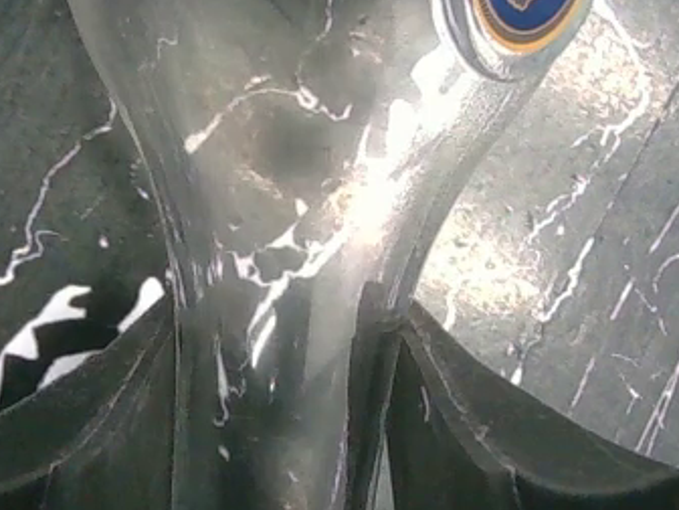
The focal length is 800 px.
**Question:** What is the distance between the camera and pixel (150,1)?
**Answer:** 10.6 cm.

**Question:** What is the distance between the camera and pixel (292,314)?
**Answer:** 11.5 cm.

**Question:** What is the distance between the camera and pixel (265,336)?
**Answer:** 11.5 cm.

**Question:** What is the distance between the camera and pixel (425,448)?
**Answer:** 9.8 cm.

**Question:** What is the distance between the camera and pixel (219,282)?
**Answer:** 11.5 cm.

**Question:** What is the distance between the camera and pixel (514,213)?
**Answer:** 20.0 cm.

